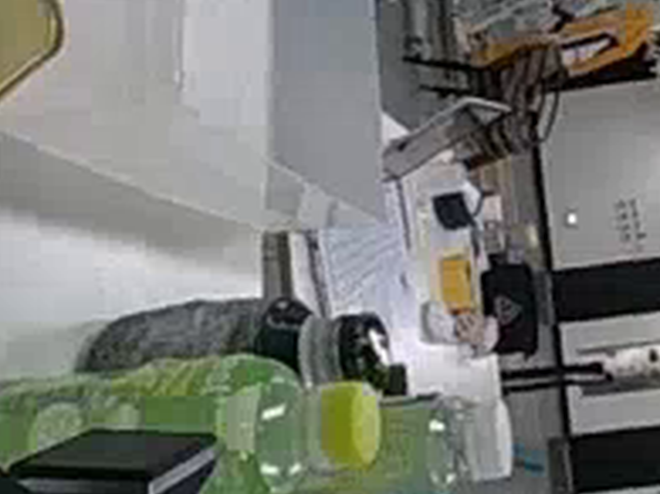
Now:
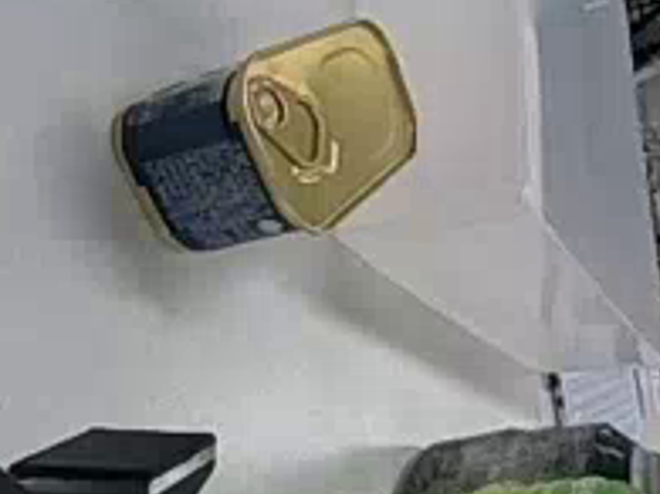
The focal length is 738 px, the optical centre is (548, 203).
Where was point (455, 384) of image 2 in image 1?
[153, 255]
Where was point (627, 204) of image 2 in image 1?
[356, 68]
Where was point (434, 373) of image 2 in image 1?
[126, 248]
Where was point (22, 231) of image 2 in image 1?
out of view
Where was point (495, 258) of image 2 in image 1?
[170, 147]
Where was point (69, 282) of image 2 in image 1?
out of view
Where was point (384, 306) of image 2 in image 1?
[56, 190]
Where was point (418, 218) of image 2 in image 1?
[71, 113]
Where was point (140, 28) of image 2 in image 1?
out of view
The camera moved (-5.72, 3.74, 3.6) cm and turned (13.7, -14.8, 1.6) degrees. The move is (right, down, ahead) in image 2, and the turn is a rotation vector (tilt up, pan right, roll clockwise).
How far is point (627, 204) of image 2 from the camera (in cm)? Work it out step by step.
In image 1: (356, 68)
Lens distortion: small
With the camera's turn undone = (356, 68) rotated by (-13.7, 14.8, -1.6) degrees = (552, 251)
Parallax in x = 552 - 627 = -75 px
Pixels from centre = 552 - 548 = 4 px
Depth = (focal length * move right - pixels from centre * move ahead) / parallax = (738 * (-5.72) - 4 * 3.6) / (-75) = (-4221.36 - 14.4) / (-75) = -4235.76 / (-75) = 56.5 cm
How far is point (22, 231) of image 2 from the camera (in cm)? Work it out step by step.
In image 1: out of view, so can't triangulate
Depth by eye: about 17.9 cm
